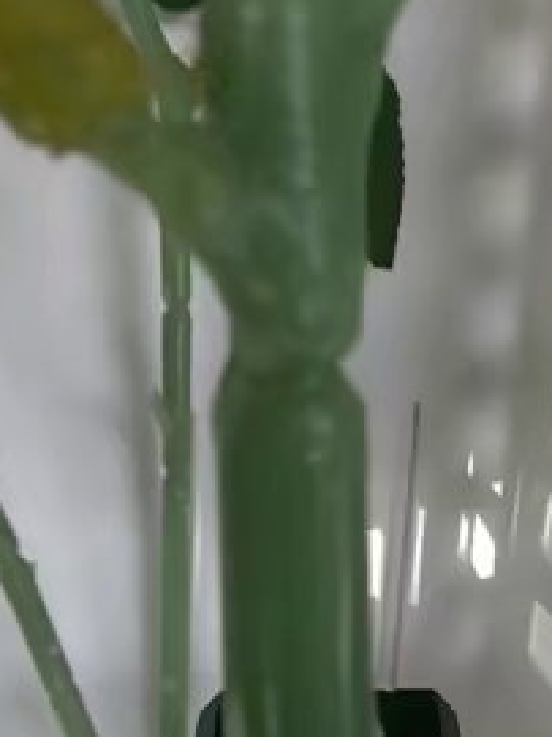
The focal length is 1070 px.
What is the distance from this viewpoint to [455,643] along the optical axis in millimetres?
242

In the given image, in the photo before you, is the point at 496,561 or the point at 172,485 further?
the point at 496,561

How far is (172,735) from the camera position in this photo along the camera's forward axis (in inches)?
9.17

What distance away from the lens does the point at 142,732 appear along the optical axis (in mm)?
233

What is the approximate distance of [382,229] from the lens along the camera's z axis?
0.674 ft

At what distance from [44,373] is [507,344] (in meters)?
0.093

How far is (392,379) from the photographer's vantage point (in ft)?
0.726

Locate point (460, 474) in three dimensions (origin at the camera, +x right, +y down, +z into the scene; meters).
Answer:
(0.039, 0.022, 0.231)

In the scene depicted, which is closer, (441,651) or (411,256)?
(411,256)

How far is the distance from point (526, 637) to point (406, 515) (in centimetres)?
3.4

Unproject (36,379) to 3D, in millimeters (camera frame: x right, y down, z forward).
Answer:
(-45, 1, 204)

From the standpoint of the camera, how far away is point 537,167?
20.7 centimetres

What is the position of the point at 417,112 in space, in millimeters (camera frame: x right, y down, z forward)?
(27, -49, 202)

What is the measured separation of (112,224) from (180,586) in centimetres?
7.1

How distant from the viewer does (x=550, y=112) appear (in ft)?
0.658

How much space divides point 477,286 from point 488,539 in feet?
0.186

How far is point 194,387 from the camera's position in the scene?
0.211m

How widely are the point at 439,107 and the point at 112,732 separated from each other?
14.3 cm

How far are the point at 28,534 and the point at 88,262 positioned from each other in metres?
0.054

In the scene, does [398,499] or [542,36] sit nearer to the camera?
[542,36]

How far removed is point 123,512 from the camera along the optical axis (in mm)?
216
